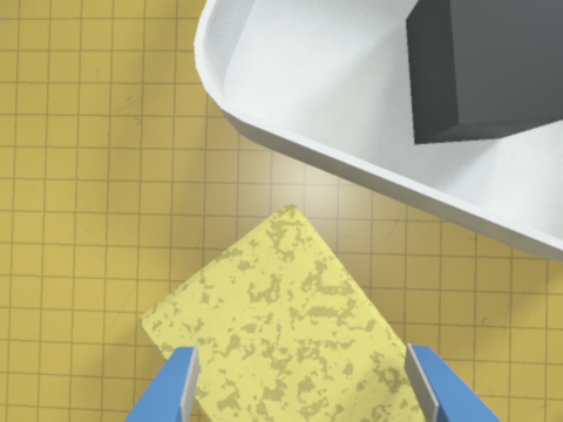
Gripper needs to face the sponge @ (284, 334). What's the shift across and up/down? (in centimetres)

Left by 0.5 cm, up by 0.2 cm.

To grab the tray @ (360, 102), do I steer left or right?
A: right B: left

A

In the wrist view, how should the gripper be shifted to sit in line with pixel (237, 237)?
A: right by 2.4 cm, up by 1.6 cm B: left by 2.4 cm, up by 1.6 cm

B

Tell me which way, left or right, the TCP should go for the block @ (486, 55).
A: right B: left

A

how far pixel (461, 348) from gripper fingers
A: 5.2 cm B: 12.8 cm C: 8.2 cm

C

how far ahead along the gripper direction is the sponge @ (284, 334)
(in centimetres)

0.8 cm.

